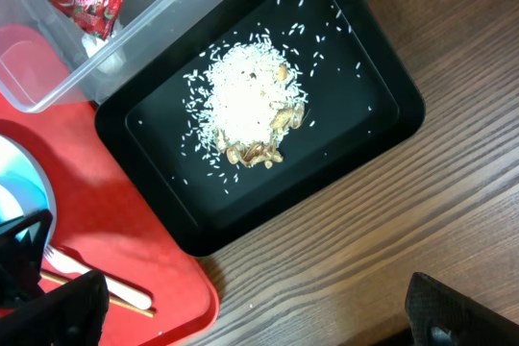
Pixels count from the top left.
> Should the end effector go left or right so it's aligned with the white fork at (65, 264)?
Left.
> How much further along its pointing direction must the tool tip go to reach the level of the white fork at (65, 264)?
Approximately 23.6 cm.
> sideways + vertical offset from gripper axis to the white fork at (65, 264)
24.5 cm to the left, 20.0 cm down.
